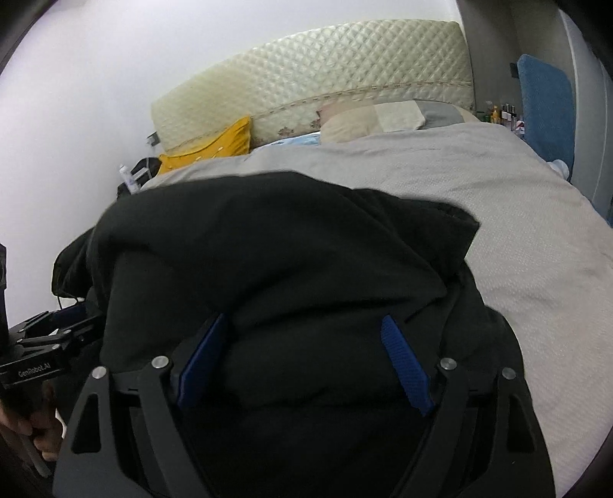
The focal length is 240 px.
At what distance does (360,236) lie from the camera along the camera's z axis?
0.411 feet

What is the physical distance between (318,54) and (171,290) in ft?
3.70

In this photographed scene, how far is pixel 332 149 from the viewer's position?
64.1 centimetres

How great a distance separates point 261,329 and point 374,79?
1113mm

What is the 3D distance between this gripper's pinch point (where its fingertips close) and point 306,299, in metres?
0.02

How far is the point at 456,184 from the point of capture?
0.38 metres

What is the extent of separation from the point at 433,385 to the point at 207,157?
3.759 ft

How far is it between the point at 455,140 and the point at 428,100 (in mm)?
359

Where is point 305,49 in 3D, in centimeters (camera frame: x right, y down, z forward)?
(0.6, -91.1, 76.7)

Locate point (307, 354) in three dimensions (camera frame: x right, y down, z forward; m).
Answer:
(0.001, 0.047, 0.103)

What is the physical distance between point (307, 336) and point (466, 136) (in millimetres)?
715

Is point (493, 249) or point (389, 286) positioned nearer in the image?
point (389, 286)

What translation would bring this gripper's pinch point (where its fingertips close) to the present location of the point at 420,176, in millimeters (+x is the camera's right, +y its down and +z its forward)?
(246, -198, 308)

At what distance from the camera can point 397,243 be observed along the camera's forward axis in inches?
5.02

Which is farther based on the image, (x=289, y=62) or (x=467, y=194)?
(x=289, y=62)

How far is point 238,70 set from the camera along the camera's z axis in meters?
0.86

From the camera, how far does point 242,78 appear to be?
2.921 ft

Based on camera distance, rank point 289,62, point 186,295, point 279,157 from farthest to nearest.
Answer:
point 289,62 > point 279,157 > point 186,295

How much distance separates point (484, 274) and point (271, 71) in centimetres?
114.4

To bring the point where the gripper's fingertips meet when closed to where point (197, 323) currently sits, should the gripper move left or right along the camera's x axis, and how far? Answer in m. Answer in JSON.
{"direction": "left", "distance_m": 0.057}

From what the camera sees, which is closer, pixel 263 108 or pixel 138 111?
pixel 263 108

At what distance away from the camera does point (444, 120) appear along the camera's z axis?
2.018 feet

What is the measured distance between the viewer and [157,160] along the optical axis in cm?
129.5

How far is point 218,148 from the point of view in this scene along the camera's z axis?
3.139ft

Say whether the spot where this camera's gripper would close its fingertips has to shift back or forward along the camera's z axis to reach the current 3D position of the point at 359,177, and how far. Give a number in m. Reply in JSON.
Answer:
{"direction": "forward", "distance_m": 0.372}

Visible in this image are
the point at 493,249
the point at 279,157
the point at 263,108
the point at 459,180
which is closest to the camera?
the point at 493,249

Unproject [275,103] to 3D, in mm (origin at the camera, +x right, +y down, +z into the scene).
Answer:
(-137, -716, 966)
